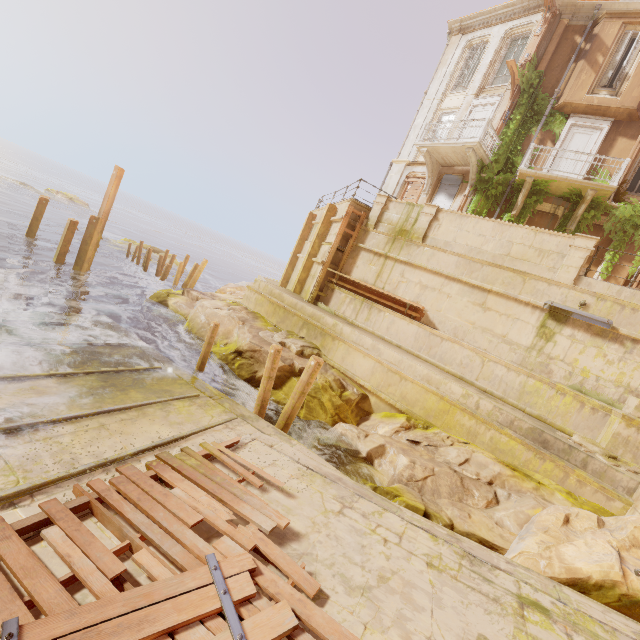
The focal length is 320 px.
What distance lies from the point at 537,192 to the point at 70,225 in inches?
842

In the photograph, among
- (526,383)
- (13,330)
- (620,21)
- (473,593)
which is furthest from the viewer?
(620,21)

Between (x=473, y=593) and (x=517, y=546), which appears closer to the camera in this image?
(x=473, y=593)

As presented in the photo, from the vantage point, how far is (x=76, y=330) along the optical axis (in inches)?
374

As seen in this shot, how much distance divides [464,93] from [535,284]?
14157 mm

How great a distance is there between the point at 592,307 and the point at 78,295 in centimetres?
1970

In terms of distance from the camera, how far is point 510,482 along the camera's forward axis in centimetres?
765

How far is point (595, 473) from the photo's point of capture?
7547 millimetres

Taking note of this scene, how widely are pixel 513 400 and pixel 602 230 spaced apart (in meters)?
9.99

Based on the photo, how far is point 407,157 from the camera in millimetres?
19672

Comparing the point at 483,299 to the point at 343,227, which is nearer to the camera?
the point at 483,299

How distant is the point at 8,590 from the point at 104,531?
110 cm

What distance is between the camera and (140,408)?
6855 millimetres

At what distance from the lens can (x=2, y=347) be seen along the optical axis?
7227 mm

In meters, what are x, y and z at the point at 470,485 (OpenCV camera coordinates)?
(3.53, 3.88, 7.51)

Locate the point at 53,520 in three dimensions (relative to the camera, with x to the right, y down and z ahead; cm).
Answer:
(-309, 233, 371)

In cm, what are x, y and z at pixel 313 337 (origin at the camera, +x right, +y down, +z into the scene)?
(-26, 69, 1267)

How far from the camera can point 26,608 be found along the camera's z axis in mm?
2771

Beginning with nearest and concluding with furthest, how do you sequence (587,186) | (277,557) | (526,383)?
(277,557), (526,383), (587,186)

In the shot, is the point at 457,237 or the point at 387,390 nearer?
the point at 387,390

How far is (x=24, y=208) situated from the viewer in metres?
29.2

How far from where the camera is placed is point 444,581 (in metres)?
4.56

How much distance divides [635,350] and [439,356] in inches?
205
